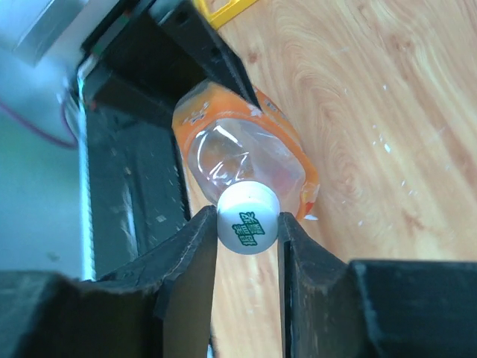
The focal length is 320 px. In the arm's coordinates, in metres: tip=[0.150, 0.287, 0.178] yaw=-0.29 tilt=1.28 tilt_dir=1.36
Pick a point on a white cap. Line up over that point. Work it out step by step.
White cap: pixel (249, 201)
Spot straight below the gripper: (247, 215)
Offset right in the image ≈ 0.005 m
Offset up in the image ≈ 0.002 m
Image right, in the arm's axes = (cos(yaw), sin(yaw)) = (cos(-0.29), sin(-0.29)) = (0.958, -0.286)
Image up, in the arm's axes = (-sin(yaw), cos(yaw)) = (0.286, 0.958)
Move = offset right * image right + offset up * image up = 0.005 * (0.958, -0.286) + 0.002 * (0.286, 0.958) = (0.005, 0.000) m
New position = tip + move = (0.150, 0.287) + (0.005, 0.000) = (0.155, 0.287) m
Distance to move = sqrt(0.005^2 + 0.000^2) = 0.005 m
Lined up before the move (within 0.02 m)? 0.005 < 0.02, so yes
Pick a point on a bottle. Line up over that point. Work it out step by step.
Bottle: pixel (251, 168)
Spot straight below the gripper: (247, 215)
Offset right in the image ≈ -0.001 m
Offset up in the image ≈ 0.029 m
Image right, in the arm's axes = (cos(yaw), sin(yaw)) = (cos(-0.29), sin(-0.29)) = (0.958, -0.286)
Image up, in the arm's axes = (-sin(yaw), cos(yaw)) = (0.286, 0.958)
Move = offset right * image right + offset up * image up = -0.001 * (0.958, -0.286) + 0.029 * (0.286, 0.958) = (0.007, 0.028) m
New position = tip + move = (0.150, 0.287) + (0.007, 0.028) = (0.157, 0.315) m
Distance to move = sqrt(0.007^2 + 0.028^2) = 0.029 m
Lined up before the move (within 0.02 m)? 0.029 >= 0.02, so no
